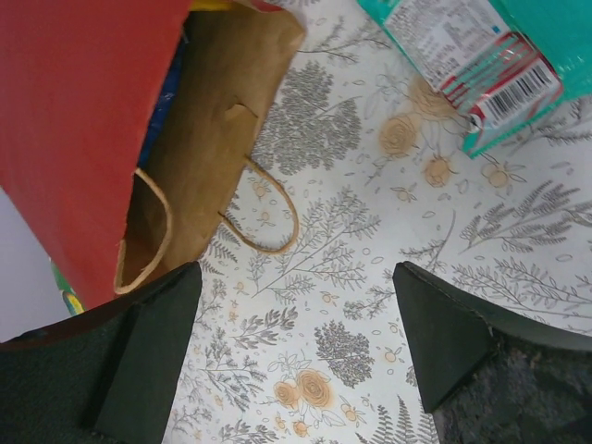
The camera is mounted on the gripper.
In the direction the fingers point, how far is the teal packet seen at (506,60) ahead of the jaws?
4.5 in
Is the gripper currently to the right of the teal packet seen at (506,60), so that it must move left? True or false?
false
